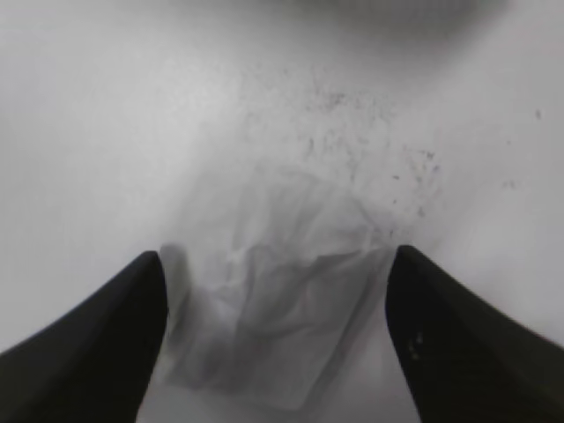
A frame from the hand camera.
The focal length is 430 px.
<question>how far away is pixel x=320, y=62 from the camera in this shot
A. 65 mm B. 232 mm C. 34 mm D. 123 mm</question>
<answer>D.</answer>
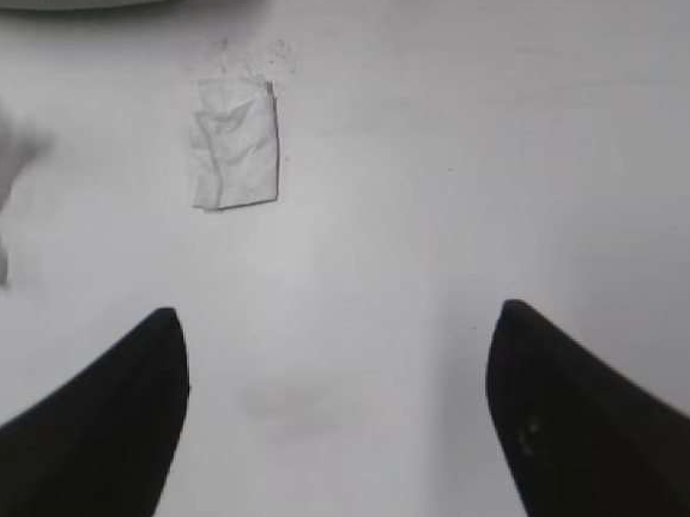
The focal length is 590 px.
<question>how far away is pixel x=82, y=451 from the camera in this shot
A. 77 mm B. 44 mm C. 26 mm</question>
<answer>A.</answer>
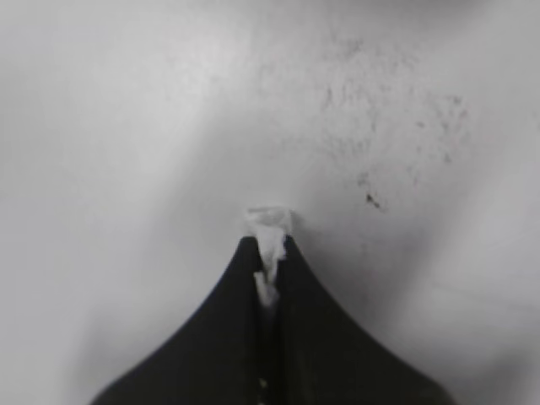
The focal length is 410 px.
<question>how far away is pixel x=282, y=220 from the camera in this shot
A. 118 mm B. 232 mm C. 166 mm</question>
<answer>A.</answer>
